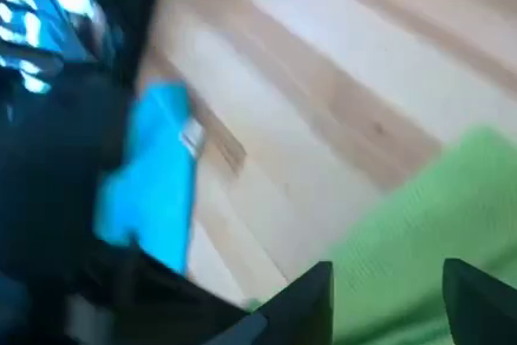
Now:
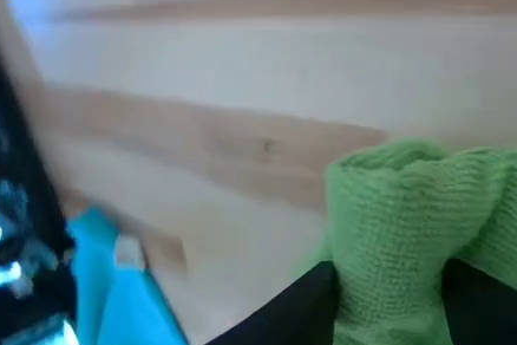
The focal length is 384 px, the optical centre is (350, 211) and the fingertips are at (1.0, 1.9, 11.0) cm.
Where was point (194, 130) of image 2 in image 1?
[325, 85]
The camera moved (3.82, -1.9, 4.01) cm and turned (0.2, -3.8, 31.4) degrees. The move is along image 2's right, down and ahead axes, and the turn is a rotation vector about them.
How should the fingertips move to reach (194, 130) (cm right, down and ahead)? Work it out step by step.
Same point in image 1: (325, 85)
Lens distortion: small
Without the rotation = (325, 85) rotated by (-0.2, 3.8, -31.4) degrees = (288, 112)
Disparity in x = 288 − 194 = 94 px
Pixels from centre = 288 − 350 = -62 px
Depth = (focal length × move right − pixels from centre × move ahead) ÷ disparity = (384 × 3.82 − (-62) × 4.01) ÷ 94 = (1466.88 − (-248.62)) ÷ 94 = 1715.5 ÷ 94 = 18.2 cm
Right of the camera = (x − centre x) × depth ÷ focal length = (194 − 350) × 18.2 ÷ 384 = -7.4 cm
Down from the camera = (y − centre y) × depth ÷ focal length = (130 − 211) × 18.2 ÷ 384 = -3.8 cm
From the fingertips = (right, down, depth) − fingertips = (-7.4, -3.8, 18.2) − (1.0, 1.9, 11.0) = (-8.4, -5.7, 7.2) cm
If I closed now, would that point be between the fingertips? no
